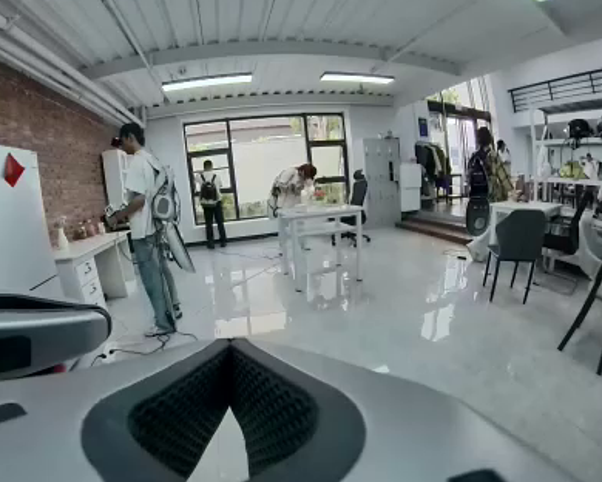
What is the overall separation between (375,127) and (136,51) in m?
4.92

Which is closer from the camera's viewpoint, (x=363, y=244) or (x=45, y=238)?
(x=45, y=238)

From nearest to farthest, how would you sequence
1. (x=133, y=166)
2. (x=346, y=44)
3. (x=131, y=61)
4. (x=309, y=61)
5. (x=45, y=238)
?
1. (x=45, y=238)
2. (x=133, y=166)
3. (x=131, y=61)
4. (x=346, y=44)
5. (x=309, y=61)

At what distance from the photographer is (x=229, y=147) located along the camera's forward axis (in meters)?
4.46

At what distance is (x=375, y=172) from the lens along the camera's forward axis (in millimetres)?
4804

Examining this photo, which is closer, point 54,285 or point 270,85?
point 54,285

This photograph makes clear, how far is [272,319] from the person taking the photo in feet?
6.27

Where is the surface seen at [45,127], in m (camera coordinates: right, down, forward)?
(-2.472, -1.165, 1.270)

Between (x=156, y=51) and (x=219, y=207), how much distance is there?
260.2cm

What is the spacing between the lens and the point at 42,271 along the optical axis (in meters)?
0.84

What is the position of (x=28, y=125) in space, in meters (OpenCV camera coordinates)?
(-2.378, -1.067, 1.031)

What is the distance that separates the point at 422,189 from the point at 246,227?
410.9 cm

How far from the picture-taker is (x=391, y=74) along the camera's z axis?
375.9 centimetres

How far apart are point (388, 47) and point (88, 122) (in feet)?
14.21

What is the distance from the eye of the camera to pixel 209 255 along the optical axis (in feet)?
12.23

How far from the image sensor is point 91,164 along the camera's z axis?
2.21 meters

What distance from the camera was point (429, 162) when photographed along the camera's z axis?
17.078ft

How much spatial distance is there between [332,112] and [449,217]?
322.2 centimetres

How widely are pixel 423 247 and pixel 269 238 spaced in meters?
2.77

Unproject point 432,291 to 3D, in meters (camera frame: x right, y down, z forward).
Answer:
(1.302, 0.484, 2.252)

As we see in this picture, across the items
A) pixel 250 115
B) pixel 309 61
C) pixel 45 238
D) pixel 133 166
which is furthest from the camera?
pixel 250 115

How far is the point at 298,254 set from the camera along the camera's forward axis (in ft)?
7.61

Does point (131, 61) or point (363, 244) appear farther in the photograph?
point (363, 244)
